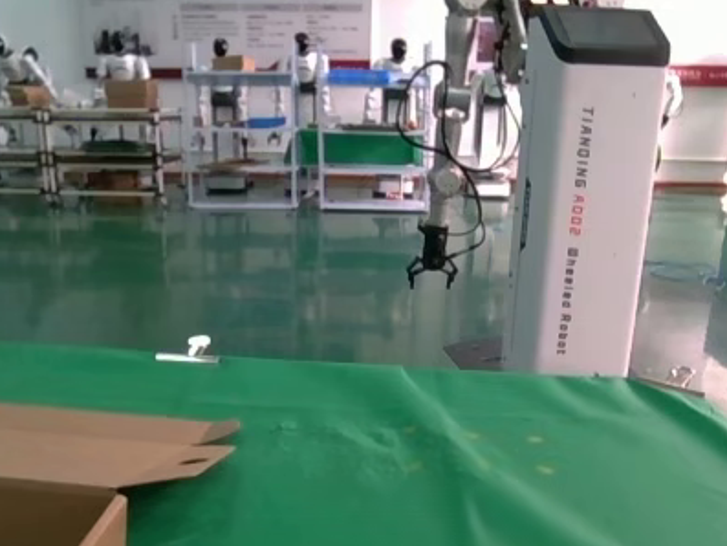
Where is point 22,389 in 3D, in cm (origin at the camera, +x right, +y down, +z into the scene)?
(-35.5, 12.1, 72.9)

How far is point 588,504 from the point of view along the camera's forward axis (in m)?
0.554

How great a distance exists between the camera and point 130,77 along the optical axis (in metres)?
5.483

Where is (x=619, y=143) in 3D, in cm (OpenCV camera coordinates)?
(53.6, -26.8, 154.0)

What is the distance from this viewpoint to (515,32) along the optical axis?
1.820m

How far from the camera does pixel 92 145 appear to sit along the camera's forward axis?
549.3 cm

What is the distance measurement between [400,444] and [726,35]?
5.804 m

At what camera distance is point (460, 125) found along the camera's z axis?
1953 millimetres

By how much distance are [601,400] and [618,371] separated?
0.942 metres

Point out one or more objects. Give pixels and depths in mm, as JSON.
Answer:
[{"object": "glossy green floor", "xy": [290, 286], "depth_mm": 3721}]

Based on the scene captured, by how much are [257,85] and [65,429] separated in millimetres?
4957

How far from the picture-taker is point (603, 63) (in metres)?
1.507

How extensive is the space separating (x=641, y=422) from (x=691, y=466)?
0.089 meters

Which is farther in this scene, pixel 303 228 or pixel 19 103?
pixel 19 103

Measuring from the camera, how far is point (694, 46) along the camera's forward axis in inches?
216.46

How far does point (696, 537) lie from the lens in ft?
1.691

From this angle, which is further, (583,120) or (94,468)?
(583,120)

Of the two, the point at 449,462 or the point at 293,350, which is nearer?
the point at 449,462
